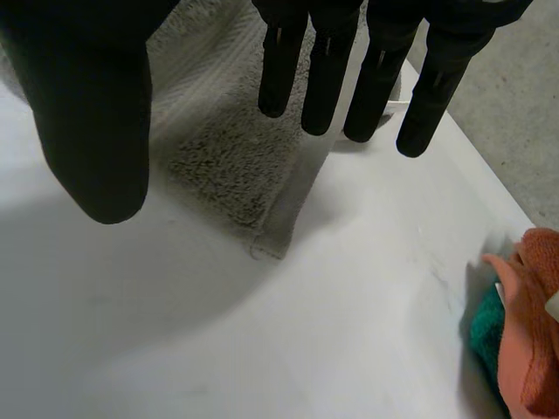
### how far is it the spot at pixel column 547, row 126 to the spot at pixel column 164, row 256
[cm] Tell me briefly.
Just about 55.3 cm.

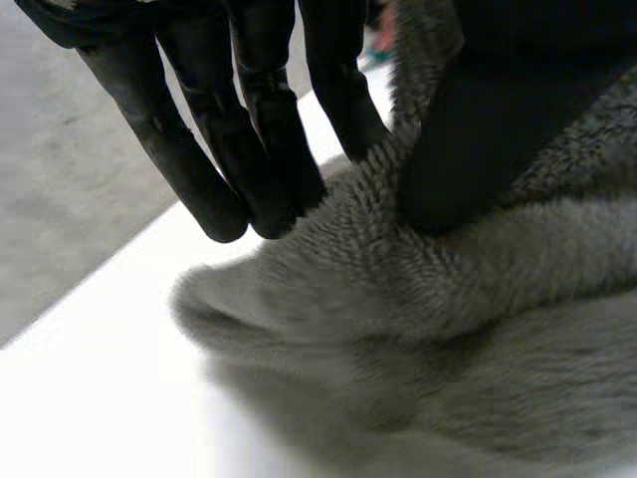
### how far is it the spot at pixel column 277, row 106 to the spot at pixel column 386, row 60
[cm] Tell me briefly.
Just about 50.5 cm.

